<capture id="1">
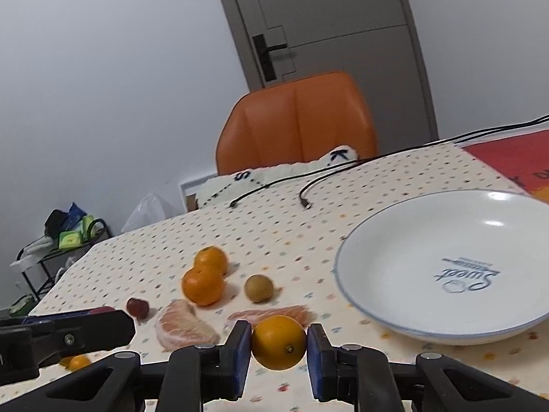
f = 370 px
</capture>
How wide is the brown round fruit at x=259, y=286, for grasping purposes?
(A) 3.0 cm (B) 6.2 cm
(A)
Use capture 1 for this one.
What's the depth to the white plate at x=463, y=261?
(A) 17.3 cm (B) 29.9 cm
(B)
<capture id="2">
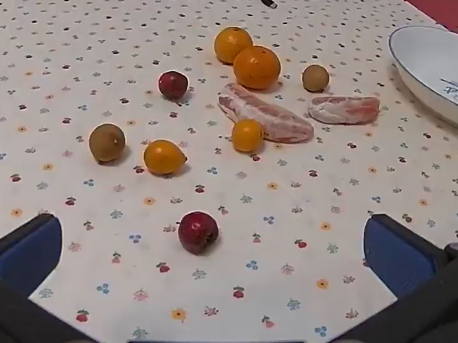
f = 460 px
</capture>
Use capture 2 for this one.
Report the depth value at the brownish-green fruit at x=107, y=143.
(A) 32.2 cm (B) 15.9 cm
(A)
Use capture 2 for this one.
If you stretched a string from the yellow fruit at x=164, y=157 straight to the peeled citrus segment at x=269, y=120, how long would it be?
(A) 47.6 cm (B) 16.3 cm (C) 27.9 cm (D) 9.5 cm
(D)
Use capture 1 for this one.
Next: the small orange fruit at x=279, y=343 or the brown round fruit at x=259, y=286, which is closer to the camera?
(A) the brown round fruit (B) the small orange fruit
(B)
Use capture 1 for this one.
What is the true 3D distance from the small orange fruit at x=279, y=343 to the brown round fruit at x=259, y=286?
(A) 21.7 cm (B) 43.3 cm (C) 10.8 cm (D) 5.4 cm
(A)
